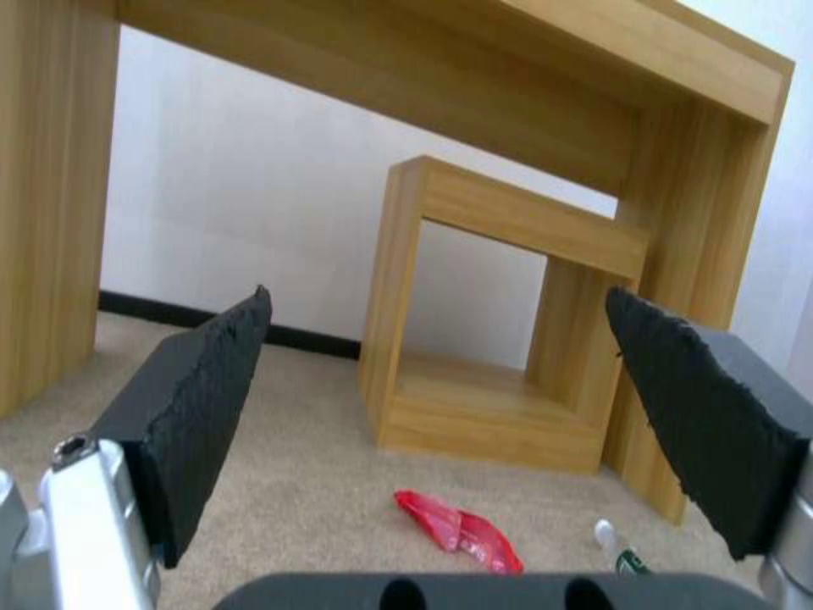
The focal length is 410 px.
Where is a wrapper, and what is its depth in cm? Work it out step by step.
Pixel: (462, 530)
Opposite edges: (396, 503), (521, 559)
Size in the image = √((521 − 396)² + (559 − 503)²) = 137 px
Physical size ≈ 21.5 cm
Depth = focal length × physical size ÷ size in the image = 410 × 21.5 ÷ 137 = 64.3 cm
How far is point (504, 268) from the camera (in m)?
1.449
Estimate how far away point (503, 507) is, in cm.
82.6
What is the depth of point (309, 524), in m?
0.645
